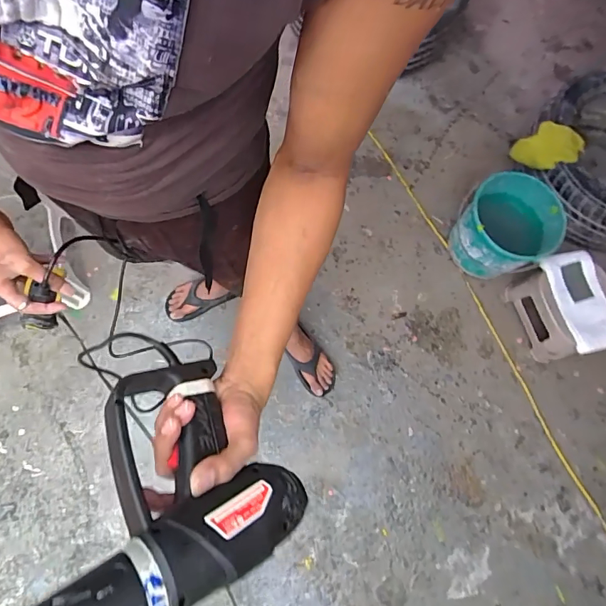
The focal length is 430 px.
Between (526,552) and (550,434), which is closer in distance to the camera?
(526,552)

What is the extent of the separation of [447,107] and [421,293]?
0.805 m

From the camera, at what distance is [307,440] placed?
4.362 feet

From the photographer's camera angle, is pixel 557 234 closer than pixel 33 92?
No

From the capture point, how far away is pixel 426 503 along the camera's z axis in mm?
1281

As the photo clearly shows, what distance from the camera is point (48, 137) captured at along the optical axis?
328 millimetres

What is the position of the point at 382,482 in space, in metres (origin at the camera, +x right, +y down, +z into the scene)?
(0.242, 0.543, 1.308)

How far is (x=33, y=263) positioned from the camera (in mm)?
550

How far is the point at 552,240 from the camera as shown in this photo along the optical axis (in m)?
1.263

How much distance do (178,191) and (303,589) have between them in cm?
119.8

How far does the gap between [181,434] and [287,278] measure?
0.571 ft

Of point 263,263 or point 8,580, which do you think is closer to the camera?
point 263,263

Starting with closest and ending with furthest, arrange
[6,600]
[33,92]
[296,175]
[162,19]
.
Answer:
[162,19] → [33,92] → [296,175] → [6,600]

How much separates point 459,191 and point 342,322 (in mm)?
635

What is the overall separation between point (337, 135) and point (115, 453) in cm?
31.9

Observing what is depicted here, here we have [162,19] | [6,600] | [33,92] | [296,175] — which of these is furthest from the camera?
[6,600]

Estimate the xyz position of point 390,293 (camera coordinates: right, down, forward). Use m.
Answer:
(0.302, -0.032, 1.481)

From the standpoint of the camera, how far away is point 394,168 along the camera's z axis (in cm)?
161.7

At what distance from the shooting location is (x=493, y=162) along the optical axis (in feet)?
5.358

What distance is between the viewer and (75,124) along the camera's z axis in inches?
12.71

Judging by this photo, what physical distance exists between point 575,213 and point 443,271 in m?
0.478

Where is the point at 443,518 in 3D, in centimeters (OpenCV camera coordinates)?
(41.2, 63.0, 126.6)

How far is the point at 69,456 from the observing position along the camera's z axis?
1.303 m
